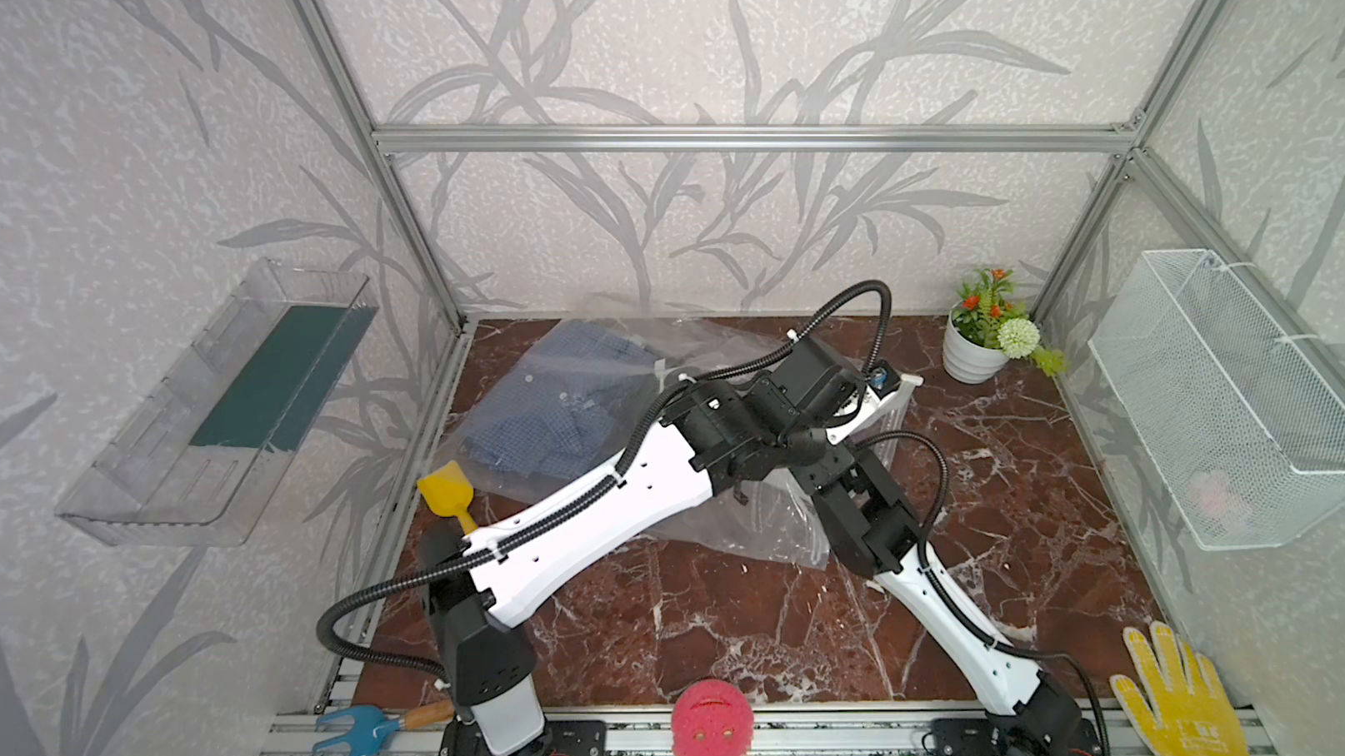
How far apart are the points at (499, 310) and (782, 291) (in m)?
0.583
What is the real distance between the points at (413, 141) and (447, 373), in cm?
42.9
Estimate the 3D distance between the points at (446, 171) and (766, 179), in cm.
53.3
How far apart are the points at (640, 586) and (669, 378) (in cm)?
30.4
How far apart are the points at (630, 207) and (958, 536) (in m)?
0.768
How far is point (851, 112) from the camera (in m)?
0.954
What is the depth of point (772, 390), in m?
0.522
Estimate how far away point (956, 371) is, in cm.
111.1
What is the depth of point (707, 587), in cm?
88.5
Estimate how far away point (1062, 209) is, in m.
1.087
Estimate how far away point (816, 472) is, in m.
0.629
